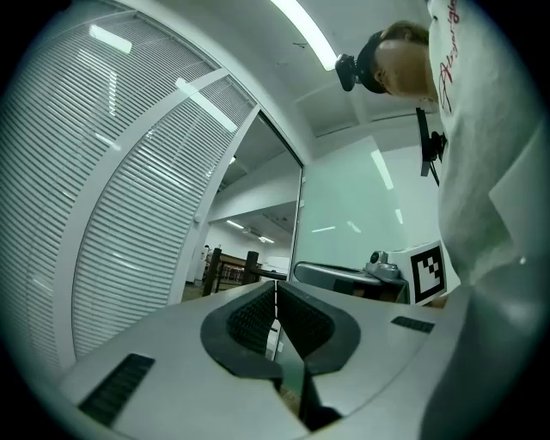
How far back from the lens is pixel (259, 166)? 3.61 metres
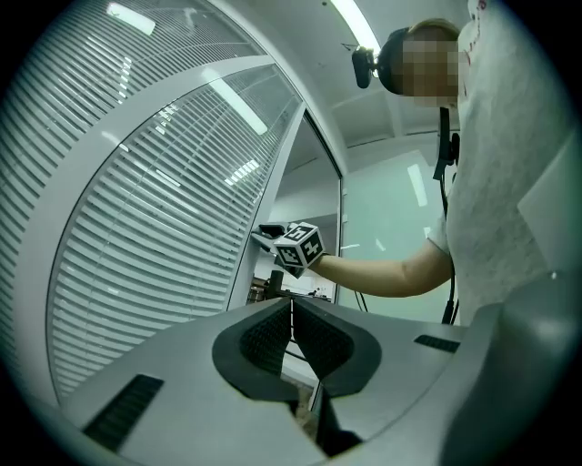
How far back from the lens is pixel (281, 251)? 0.29 metres
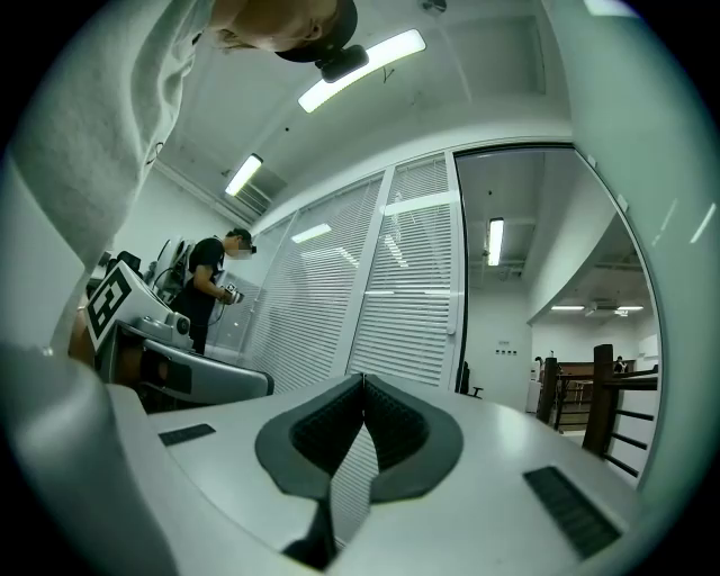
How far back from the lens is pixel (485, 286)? 3.99 metres
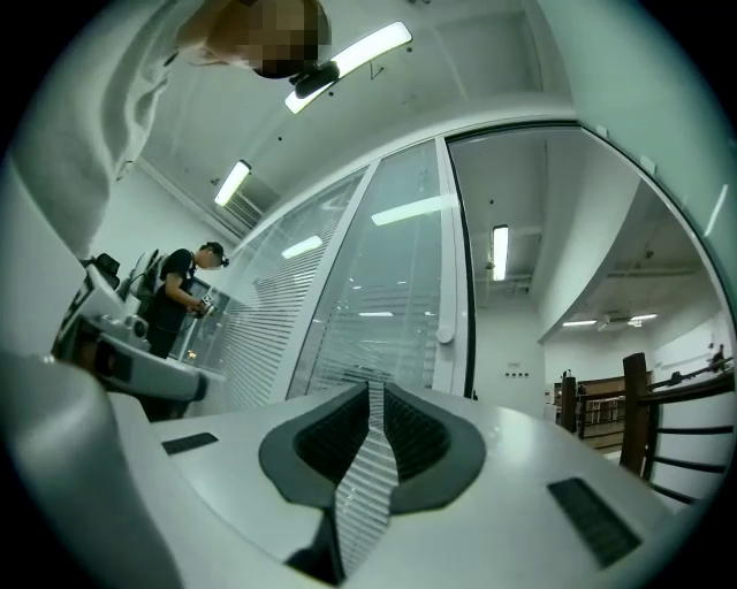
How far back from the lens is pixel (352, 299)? 0.50 metres
